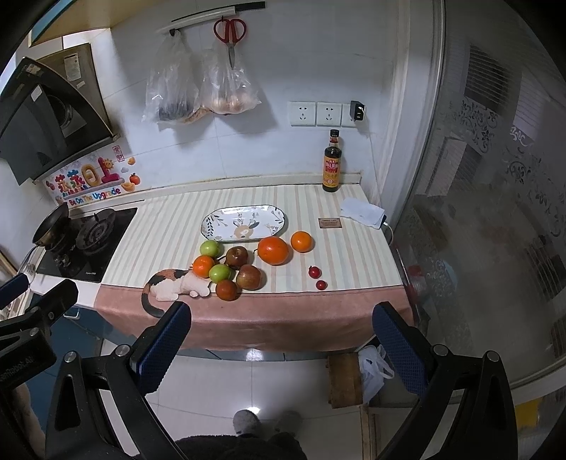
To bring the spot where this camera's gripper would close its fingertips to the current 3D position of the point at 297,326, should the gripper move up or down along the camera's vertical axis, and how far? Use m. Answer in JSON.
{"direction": "down", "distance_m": 0.178}

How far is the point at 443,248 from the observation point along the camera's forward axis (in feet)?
1.76

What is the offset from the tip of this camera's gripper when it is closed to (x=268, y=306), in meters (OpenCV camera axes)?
(-0.033, 0.128, 0.403)

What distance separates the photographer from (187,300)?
54.4 cm

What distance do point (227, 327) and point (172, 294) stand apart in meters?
0.19

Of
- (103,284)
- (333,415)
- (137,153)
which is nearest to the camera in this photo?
(103,284)

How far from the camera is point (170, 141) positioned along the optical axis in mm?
701

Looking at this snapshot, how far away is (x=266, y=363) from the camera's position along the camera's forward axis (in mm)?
1095

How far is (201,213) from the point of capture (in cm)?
77.9

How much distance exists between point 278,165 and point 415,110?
54.2 cm

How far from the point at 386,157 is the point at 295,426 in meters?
1.31

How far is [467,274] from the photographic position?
1.386 feet

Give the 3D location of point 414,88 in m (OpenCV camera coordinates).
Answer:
(0.381, -0.436, 0.426)

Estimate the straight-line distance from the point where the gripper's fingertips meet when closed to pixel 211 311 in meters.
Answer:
0.46

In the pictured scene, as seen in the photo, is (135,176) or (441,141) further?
(135,176)

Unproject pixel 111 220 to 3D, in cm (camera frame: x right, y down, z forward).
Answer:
(-73.3, -8.4, 73.4)

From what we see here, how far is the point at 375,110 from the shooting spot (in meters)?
0.63

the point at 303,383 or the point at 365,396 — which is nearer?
the point at 365,396

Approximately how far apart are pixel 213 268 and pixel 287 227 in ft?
0.90

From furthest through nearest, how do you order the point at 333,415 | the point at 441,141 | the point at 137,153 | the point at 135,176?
1. the point at 333,415
2. the point at 135,176
3. the point at 137,153
4. the point at 441,141

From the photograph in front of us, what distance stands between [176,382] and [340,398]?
92.9 centimetres

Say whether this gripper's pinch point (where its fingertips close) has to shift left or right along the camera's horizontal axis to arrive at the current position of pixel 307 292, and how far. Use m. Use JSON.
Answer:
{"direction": "right", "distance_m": 0.065}

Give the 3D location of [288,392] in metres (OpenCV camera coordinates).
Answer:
(0.036, 0.822, 0.982)

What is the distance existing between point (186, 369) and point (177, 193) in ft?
3.28

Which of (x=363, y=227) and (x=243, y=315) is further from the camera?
(x=363, y=227)

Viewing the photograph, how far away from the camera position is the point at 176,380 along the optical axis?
39.37 inches

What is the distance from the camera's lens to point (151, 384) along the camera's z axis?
6.2 cm
